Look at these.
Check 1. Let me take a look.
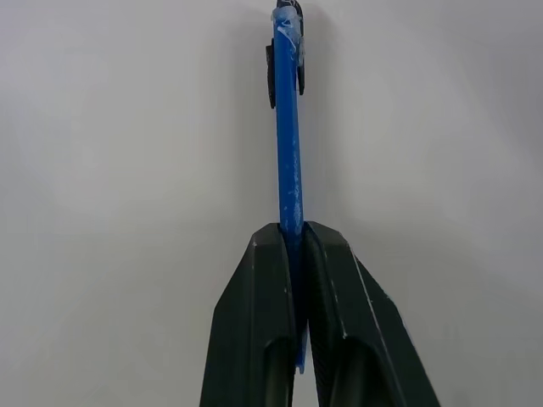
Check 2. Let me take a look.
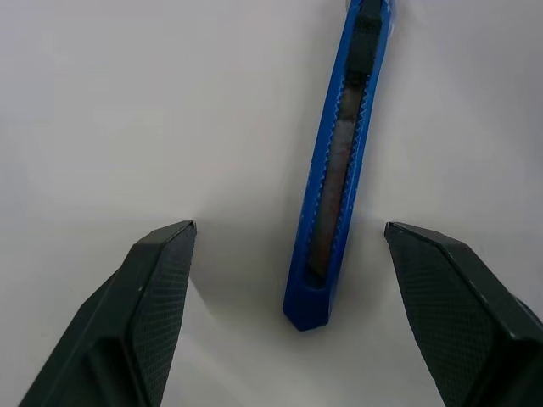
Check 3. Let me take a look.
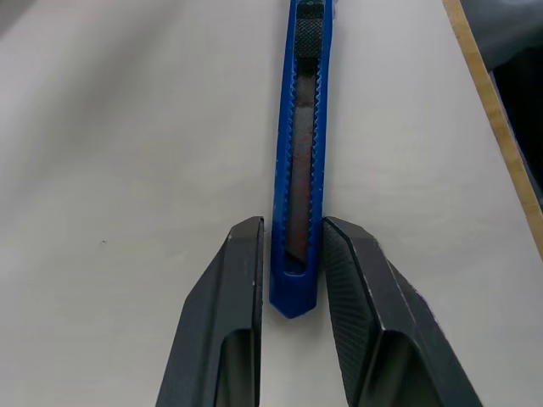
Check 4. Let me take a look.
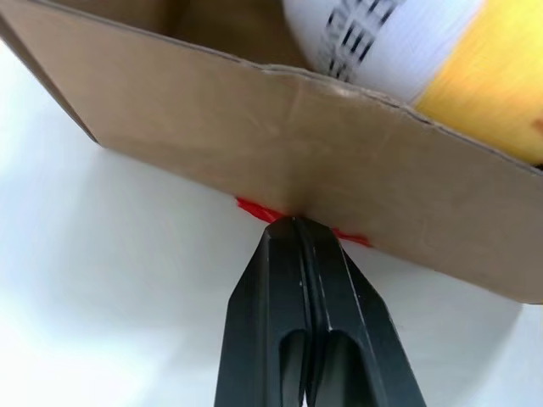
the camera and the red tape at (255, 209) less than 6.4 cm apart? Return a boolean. false
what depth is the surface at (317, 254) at 6.8 cm
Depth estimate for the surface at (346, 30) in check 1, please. 11.3 cm
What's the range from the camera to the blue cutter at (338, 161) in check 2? 9.8 cm
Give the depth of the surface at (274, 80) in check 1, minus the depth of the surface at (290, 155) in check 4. 3.7 cm
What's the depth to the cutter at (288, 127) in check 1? 9.2 cm
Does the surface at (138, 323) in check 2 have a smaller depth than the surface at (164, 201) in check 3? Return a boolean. true
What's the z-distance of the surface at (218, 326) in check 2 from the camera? 10.3 cm
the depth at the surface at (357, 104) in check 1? 10.8 cm
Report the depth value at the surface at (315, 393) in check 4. 6.5 cm
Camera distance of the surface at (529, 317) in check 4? 10.7 cm
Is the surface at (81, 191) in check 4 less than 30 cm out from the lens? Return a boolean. true
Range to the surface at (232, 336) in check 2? 10.2 cm
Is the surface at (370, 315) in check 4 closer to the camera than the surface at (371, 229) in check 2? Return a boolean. true
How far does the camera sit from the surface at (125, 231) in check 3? 10.4 cm
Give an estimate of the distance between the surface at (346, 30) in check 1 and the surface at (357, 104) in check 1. 2.8 cm
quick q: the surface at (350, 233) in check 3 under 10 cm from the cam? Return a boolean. true
